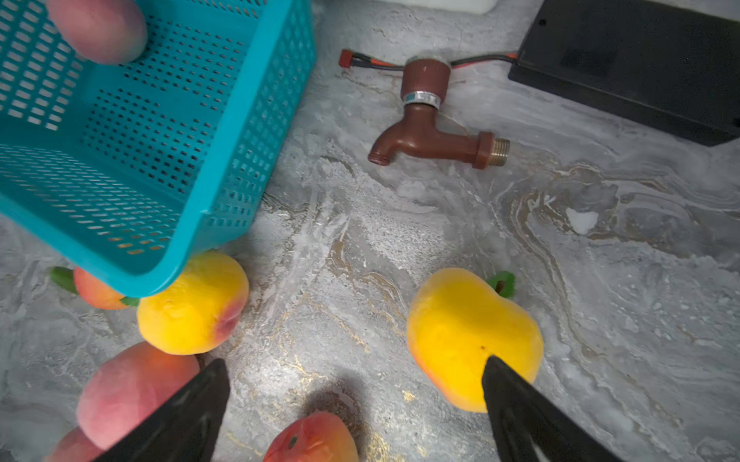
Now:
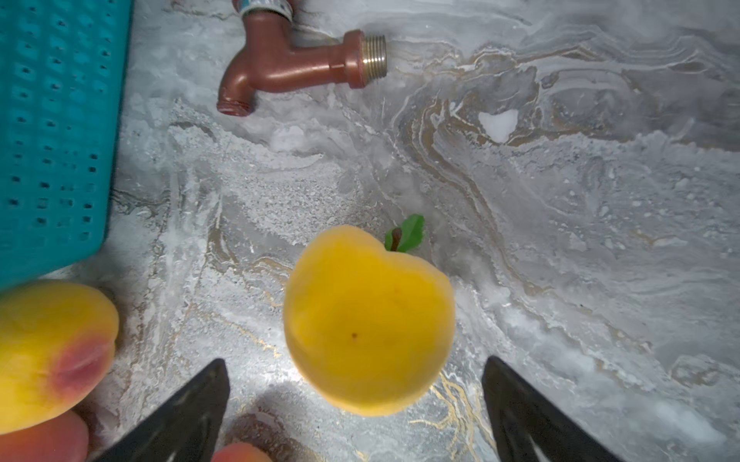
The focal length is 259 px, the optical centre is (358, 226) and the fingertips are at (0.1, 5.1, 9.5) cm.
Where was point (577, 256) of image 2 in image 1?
[630, 336]
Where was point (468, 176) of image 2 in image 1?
[550, 252]
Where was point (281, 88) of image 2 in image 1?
[421, 155]
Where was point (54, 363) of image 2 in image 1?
[222, 312]
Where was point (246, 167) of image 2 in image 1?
[373, 202]
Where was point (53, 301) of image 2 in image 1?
[225, 267]
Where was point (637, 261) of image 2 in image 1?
[679, 351]
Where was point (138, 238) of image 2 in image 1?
[274, 233]
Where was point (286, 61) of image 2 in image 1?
[432, 139]
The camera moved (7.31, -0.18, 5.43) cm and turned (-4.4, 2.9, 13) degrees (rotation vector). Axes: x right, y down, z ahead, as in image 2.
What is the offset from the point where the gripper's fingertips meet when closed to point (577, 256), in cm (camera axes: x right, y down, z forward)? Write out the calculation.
Same point in image 1: (630, 336)
Lens distortion: small
Corrected for the turn = (630, 336) rotated by (4.4, -2.9, -13) degrees = (613, 251)
Shift in x = 613 − 577 = 36 px
Pixels from centre = 613 − 358 = 255 px
Depth = (focal length × move right − pixels from centre × move ahead) / shift = (259 × 7.31 − 255 × 5.43) / 36 = (1893.29 − 1384.65) / 36 = 508.64 / 36 = 14.1 cm
Right of the camera = (x − centre x) × depth / focal length = (577 − 358) × 14.1 / 259 = 11.9 cm
Down from the camera = (y − centre y) × depth / focal length = (256 − 226) × 14.1 / 259 = 1.6 cm
Offset = (right, down, depth) − fingertips = (11.9, 1.6, 14.1) − (0.1, 5.1, 9.5) = (11.8, -3.5, 4.6) cm
Between the fingers? no
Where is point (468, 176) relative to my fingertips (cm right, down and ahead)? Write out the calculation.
Same point in image 1: (550, 252)
Lens distortion: small
Corrected for the turn = (550, 252) rotated by (4.4, -2.9, -13) degrees = (529, 191)
Shift in x = 529 − 468 = 61 px
Pixels from centre = 529 − 358 = 171 px
Depth = (focal length × move right − pixels from centre × move ahead) / shift = (259 × 7.31 − 171 × 5.43) / 61 = (1893.29 − 928.53) / 61 = 964.76 / 61 = 15.8 cm
Right of the camera ≈ 6.7 cm
Down from the camera ≈ -2.8 cm
Offset = (right, down, depth) − fingertips = (6.7, -2.8, 15.8) − (0.1, 5.1, 9.5) = (6.6, -7.9, 6.3) cm
Between the fingers? no
